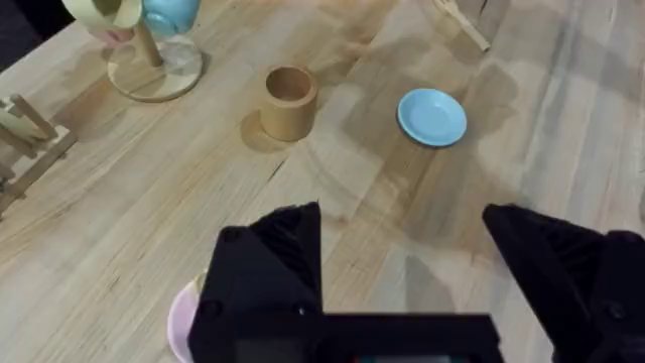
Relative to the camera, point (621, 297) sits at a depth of 4.2 inches.
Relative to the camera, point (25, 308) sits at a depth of 11.6 inches.
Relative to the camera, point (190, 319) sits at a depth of 11.7 inches.
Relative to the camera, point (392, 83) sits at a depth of 17.5 inches.
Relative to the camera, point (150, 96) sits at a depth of 15.4 inches.
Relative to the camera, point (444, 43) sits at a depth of 19.1 inches.
